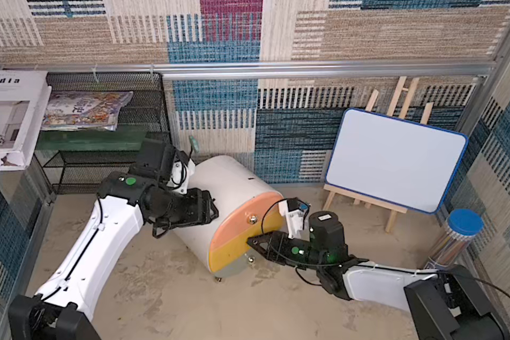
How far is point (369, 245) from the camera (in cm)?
111.7
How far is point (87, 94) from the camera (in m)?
0.95
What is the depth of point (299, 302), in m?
1.00
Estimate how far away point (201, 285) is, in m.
1.02
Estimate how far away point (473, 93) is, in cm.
103.4
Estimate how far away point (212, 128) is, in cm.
111.9
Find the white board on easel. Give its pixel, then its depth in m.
(404, 163), 0.994 m
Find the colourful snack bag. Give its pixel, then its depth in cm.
(64, 110), 85.7 cm
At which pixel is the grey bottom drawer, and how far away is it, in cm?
(238, 265), 93.4 cm
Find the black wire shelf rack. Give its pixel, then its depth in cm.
(70, 161), 116.9 cm
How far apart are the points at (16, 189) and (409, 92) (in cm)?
104.6
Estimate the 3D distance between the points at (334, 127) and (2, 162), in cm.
81.4
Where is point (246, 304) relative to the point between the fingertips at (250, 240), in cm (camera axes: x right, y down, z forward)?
-0.7, 15.7, 5.3
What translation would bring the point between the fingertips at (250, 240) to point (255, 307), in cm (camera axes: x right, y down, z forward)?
1.5, 16.3, 5.2
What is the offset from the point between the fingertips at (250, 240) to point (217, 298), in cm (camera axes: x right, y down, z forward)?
-7.9, 14.6, 6.4
